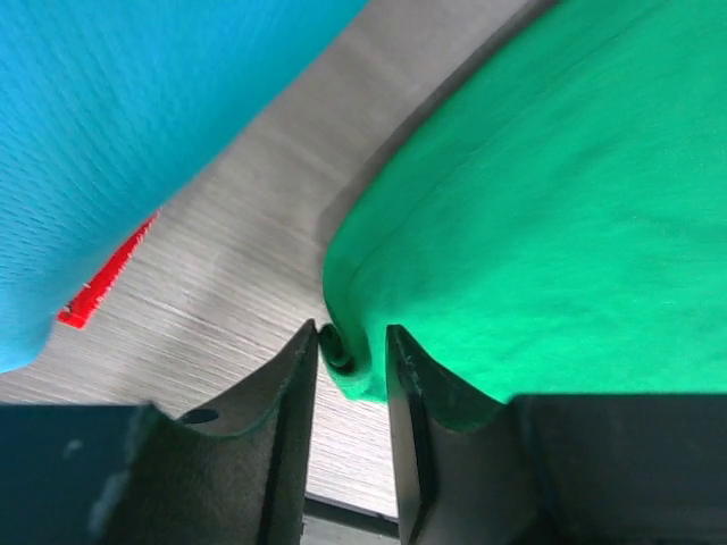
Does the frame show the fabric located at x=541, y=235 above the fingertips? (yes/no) yes
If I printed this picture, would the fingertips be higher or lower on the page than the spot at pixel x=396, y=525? higher
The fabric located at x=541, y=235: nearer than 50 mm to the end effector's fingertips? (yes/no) no
